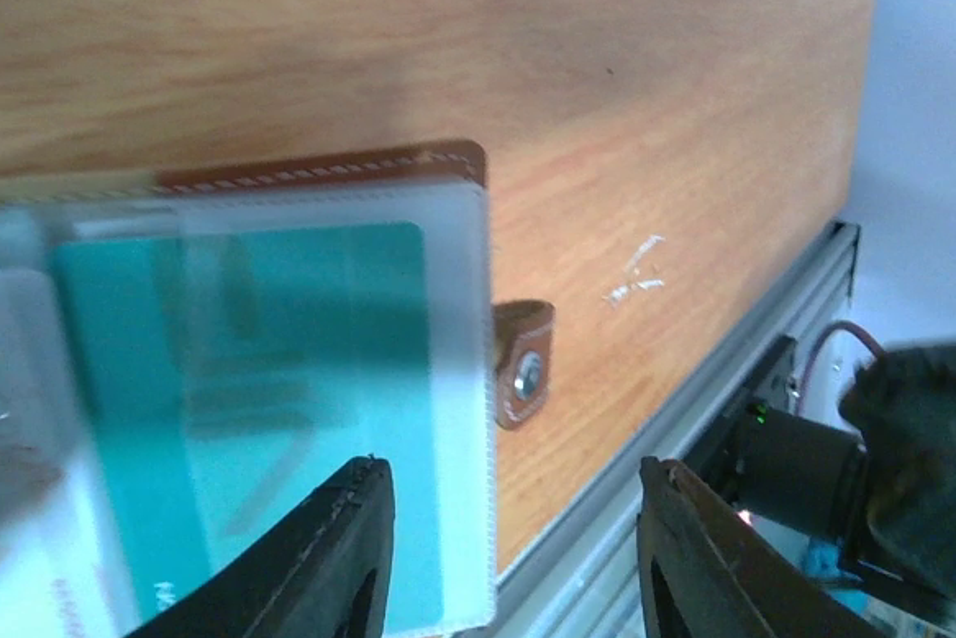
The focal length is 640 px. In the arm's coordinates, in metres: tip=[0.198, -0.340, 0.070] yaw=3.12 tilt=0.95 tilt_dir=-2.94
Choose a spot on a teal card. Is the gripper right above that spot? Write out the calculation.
Teal card: at (238, 371)
Spot straight below the gripper: (399, 439)
Gap right in the picture ≈ -0.019 m
Gap up in the picture ≈ 0.016 m
Picture right, in the arm's axes = (cos(yaw), sin(yaw)) = (cos(3.12), sin(3.12)) = (-1.000, 0.022)
Picture up, in the arm's axes = (-sin(yaw), cos(yaw)) = (-0.022, -1.000)
Move = gap right × picture right + gap up × picture up = -0.019 × (-1.000, 0.022) + 0.016 × (-0.022, -1.000) = (0.019, -0.016) m
Goal = tip + move = (0.198, -0.340) + (0.019, -0.016) = (0.217, -0.356) m
Length of the move = √(0.019² + (-0.016)²) = 0.025 m
Lined up (within 0.02 m)? 0.025 ≥ 0.02, so no
